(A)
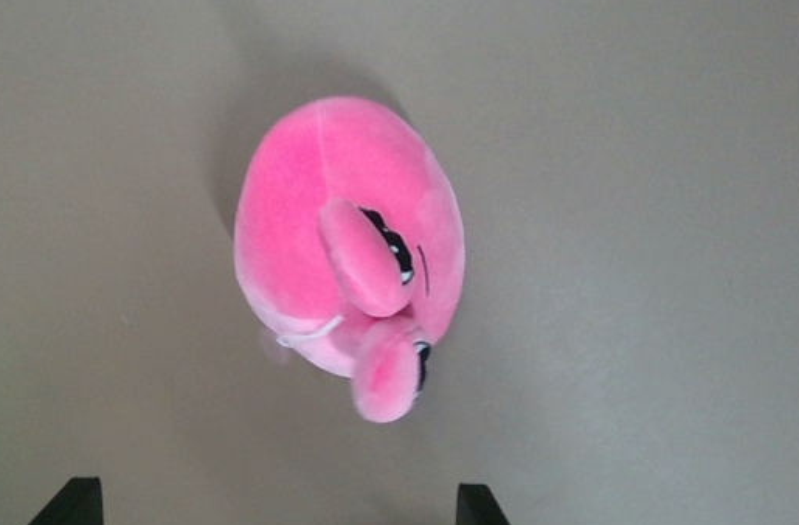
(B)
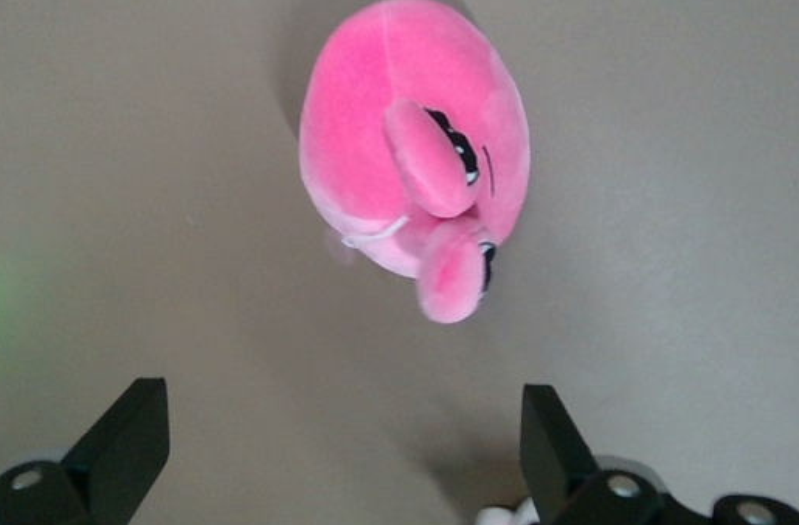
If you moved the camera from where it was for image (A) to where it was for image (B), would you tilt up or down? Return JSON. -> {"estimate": "down"}
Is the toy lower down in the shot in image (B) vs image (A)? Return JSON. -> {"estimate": "no"}
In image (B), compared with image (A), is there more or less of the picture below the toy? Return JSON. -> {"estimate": "more"}
